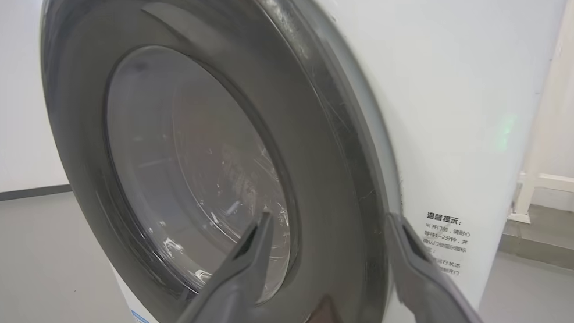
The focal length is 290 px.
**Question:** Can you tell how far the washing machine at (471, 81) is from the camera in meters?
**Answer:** 0.156

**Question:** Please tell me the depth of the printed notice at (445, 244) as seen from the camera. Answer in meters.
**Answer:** 0.187

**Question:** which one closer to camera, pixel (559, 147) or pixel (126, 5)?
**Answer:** pixel (126, 5)

